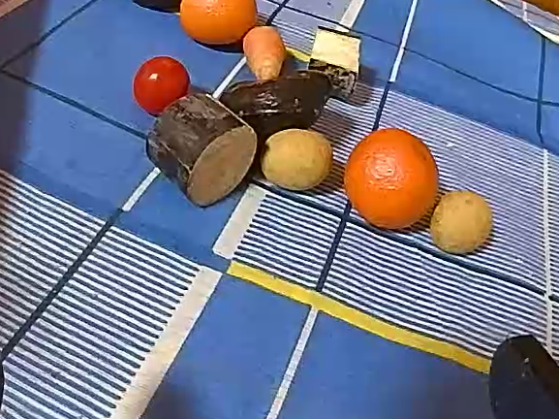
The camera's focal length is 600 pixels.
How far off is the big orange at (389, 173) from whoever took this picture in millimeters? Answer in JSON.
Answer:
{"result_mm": 224}
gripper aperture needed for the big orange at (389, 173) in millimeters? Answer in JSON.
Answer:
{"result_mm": 38}
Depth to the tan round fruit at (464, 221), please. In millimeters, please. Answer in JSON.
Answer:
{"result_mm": 226}
